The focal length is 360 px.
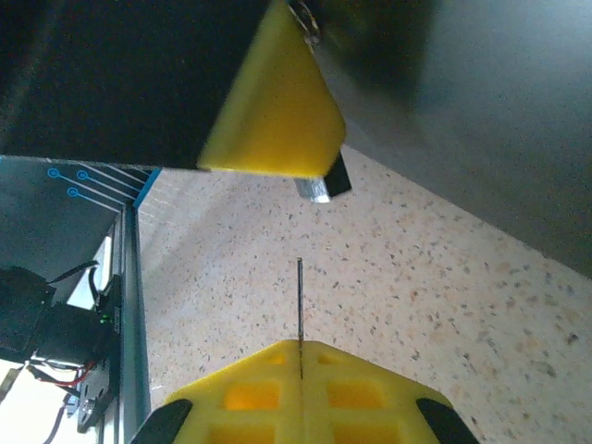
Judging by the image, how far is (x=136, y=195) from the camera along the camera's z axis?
685mm

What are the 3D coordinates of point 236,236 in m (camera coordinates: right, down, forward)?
(-0.050, 0.009, 0.298)

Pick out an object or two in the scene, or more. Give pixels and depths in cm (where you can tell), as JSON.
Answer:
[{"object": "padlock", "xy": [319, 185], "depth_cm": 9.9}, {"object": "key", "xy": [301, 306]}, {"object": "table", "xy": [416, 278], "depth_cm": 15.8}]

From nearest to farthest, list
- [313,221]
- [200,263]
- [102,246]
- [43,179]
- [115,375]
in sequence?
[313,221] < [200,263] < [115,375] < [43,179] < [102,246]

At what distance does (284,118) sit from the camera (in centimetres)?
7.5

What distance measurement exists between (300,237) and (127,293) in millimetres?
313

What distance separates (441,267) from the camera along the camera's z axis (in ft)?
0.496

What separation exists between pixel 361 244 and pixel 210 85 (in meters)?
0.140

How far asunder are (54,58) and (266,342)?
0.187m

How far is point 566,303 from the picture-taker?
114mm

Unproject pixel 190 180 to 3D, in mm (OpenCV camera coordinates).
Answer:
(-134, -56, 450)

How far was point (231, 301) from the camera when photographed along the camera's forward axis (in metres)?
0.263

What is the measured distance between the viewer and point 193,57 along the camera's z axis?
62mm

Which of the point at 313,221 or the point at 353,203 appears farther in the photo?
the point at 313,221

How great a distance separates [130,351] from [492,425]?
0.348 meters

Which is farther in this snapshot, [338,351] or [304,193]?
[304,193]

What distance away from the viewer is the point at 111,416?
337 mm

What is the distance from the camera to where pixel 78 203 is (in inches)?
25.64
